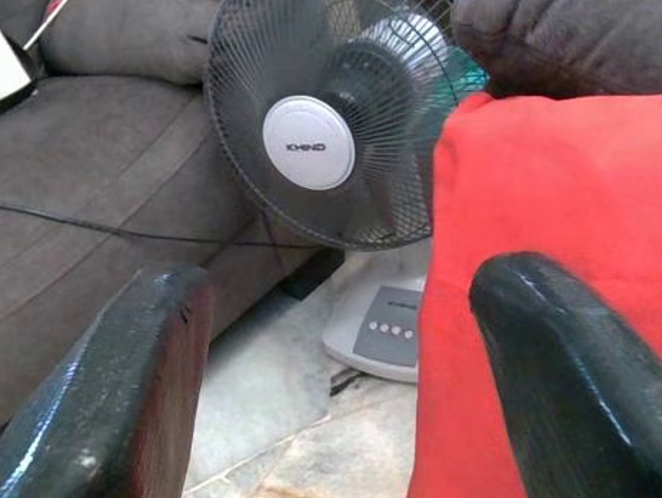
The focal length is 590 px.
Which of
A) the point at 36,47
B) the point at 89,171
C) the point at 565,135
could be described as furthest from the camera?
the point at 36,47

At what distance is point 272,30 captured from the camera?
0.581 metres

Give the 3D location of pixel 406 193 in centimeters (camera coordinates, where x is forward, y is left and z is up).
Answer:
(59.7, -7.7, 5.7)

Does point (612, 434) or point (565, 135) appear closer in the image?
point (612, 434)

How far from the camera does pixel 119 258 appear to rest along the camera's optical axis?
669mm

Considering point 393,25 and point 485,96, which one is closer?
point 485,96

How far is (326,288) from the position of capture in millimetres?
1019

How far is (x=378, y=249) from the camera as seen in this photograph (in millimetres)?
668

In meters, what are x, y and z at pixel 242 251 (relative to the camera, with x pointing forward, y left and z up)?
(0.813, 0.127, -0.003)

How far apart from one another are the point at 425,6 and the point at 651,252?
1.115 feet

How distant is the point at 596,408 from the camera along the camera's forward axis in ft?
0.217

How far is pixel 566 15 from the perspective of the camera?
33.7 cm

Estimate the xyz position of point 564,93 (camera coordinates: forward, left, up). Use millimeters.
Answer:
(359, -142, 95)

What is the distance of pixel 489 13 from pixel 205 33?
41.7cm

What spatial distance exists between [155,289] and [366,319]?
0.788 metres

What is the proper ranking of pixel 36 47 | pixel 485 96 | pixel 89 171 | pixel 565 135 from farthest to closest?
pixel 36 47, pixel 89 171, pixel 485 96, pixel 565 135

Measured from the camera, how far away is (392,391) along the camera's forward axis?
32.55 inches

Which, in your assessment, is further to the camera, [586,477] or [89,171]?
[89,171]

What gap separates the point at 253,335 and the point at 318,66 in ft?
1.716

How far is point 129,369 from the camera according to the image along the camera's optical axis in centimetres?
6.4

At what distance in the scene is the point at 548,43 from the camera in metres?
0.349

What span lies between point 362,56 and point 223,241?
0.322 m

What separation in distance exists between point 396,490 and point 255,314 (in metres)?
0.409
